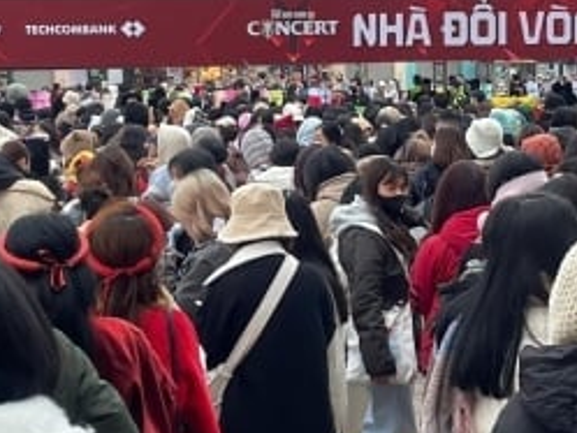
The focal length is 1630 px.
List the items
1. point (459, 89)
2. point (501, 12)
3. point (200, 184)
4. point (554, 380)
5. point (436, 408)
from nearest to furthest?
point (554, 380)
point (436, 408)
point (200, 184)
point (501, 12)
point (459, 89)

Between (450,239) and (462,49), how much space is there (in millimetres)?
2382

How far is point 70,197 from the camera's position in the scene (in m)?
9.62

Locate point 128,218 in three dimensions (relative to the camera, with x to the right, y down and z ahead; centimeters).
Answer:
(-47, 1, 490)

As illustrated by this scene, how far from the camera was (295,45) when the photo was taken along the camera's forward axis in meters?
8.91

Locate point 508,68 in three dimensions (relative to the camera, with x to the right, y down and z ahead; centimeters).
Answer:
(484, -327, 3576)

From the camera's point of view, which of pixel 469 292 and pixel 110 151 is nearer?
pixel 469 292

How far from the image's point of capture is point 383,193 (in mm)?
7038

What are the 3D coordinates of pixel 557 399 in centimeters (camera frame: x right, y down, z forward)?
(53, 36, 320)

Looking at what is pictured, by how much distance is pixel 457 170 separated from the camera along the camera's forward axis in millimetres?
6912

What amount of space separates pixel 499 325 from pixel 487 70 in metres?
32.1

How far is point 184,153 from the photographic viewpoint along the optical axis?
797cm

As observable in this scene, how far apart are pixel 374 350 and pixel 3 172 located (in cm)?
240

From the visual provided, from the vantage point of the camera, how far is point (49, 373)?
8.41 ft

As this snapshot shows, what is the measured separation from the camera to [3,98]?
66.0 feet

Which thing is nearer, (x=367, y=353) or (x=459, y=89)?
(x=367, y=353)

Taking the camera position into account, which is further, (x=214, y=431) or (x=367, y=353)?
(x=367, y=353)

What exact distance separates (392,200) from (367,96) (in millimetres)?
15733

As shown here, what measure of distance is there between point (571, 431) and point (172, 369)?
69.2 inches

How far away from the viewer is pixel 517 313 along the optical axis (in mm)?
4244

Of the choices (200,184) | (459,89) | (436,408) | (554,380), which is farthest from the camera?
(459,89)

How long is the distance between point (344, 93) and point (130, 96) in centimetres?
552

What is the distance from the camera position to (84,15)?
8961 millimetres
